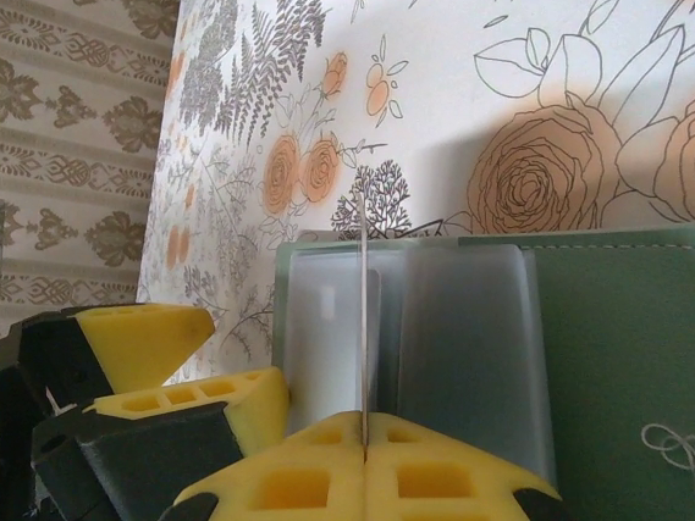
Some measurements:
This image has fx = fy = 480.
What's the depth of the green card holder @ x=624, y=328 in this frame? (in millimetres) 82 millimetres
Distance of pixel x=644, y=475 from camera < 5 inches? Yes
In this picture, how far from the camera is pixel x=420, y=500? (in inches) 2.4 inches
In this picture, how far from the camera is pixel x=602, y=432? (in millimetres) 84 millimetres
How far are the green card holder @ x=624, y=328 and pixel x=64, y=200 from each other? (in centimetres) 60.6 centimetres
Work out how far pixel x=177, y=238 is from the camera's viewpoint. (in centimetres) 39.9 centimetres
